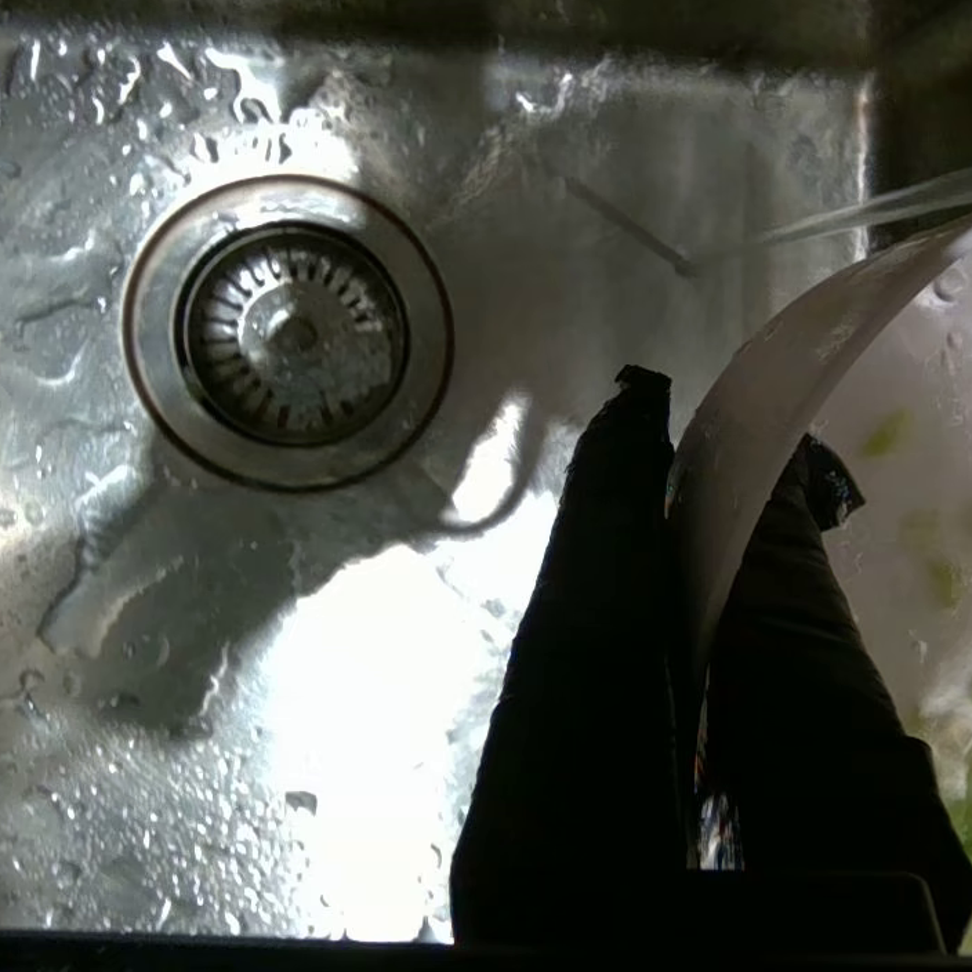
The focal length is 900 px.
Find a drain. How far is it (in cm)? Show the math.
Location: (289, 321)
Edges: (126, 333), (449, 333)
Size in pixels = 449 - 126 = 323 px
Real size ~ 11.2 cm
Distance from the camera = focal length * real size / size in pixels = 900 * 11.2 / 323 = 31.2 cm
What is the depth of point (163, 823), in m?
0.343
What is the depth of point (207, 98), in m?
0.302
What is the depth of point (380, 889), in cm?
36.6
